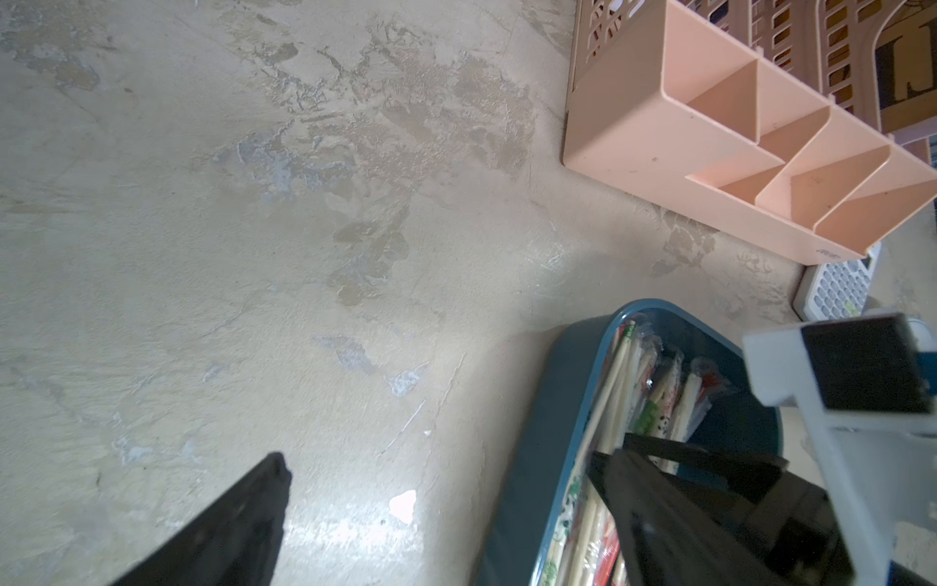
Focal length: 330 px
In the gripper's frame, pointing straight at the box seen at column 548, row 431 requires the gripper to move down.
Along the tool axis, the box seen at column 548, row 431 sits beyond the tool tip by 8.1 centimetres.
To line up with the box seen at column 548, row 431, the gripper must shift right.
